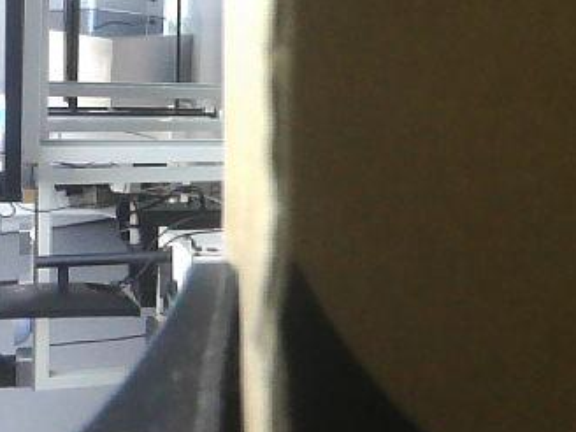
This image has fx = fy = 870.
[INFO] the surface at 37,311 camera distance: 3.166m
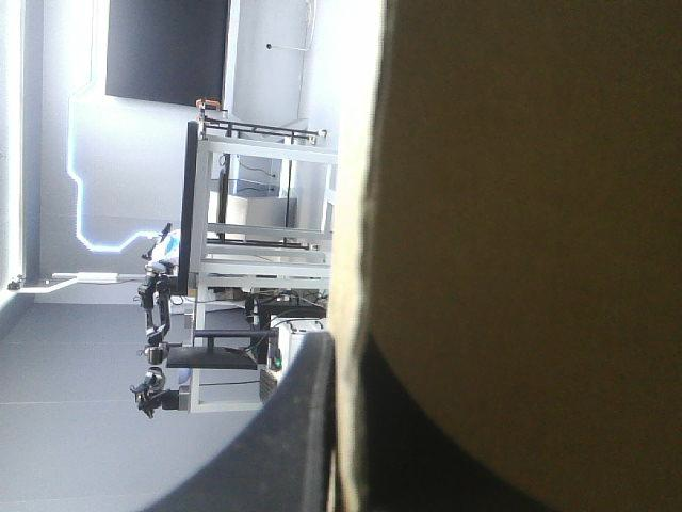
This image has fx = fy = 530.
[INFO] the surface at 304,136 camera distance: 5.823m
